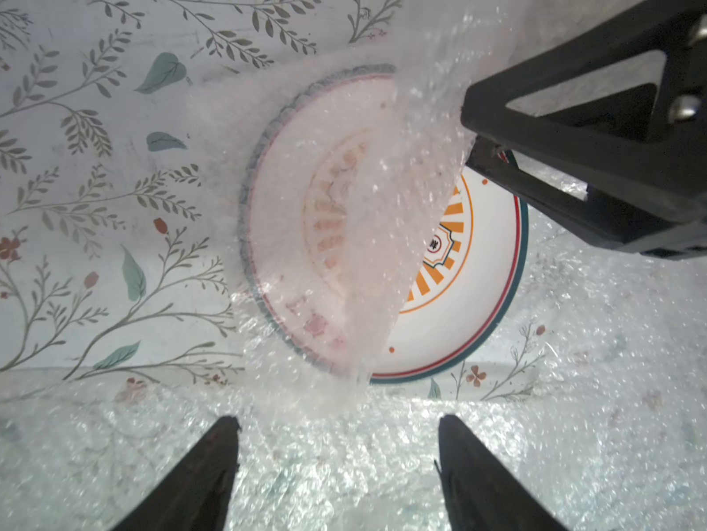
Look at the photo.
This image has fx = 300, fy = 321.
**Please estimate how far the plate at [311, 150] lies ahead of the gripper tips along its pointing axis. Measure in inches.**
5.3 inches.

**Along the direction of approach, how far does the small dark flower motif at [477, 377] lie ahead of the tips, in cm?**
8.4 centimetres.

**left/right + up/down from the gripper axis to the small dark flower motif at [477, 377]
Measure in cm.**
8.9 centimetres right, 6.7 centimetres down.

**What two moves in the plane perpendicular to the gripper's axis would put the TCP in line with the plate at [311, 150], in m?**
0.022 metres left, 0.063 metres up.

